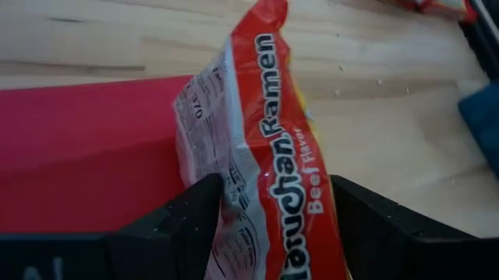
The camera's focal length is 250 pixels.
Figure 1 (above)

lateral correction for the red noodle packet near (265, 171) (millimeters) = left by 5
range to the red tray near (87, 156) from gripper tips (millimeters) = 123
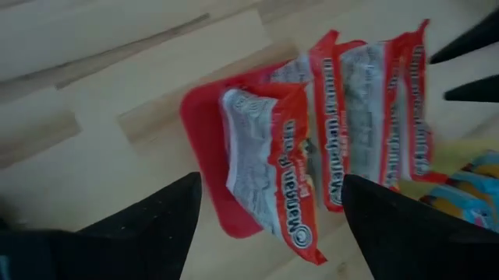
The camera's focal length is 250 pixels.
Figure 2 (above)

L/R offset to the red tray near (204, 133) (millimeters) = left by 55
